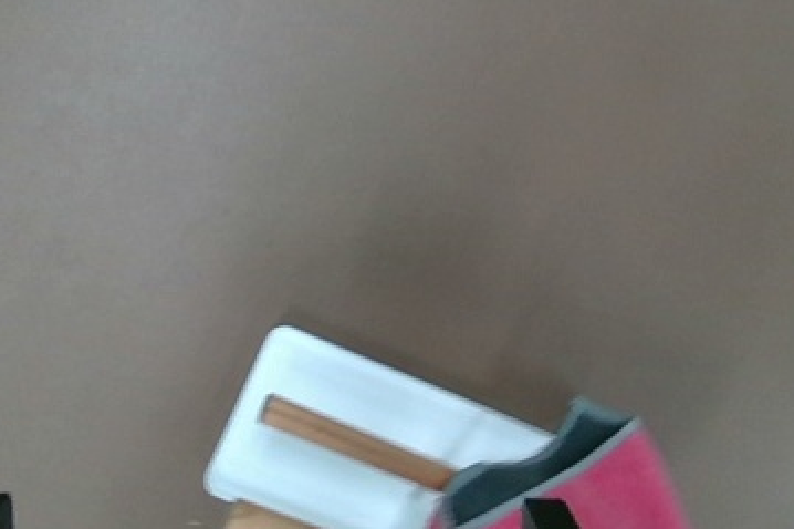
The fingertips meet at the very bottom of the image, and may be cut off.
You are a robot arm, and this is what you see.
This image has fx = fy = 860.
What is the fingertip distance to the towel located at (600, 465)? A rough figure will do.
around 31 cm

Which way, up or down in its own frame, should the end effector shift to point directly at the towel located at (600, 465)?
down

